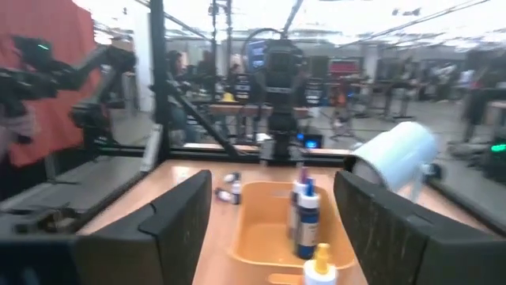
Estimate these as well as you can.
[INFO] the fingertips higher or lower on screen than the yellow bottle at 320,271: Higher
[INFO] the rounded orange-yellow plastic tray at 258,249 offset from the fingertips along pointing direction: 8 inches
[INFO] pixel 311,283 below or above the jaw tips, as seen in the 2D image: Below
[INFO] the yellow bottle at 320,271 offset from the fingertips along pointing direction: 3 inches
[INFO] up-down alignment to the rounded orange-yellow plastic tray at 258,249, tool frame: Down: 9 inches
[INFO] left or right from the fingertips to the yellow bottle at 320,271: Right
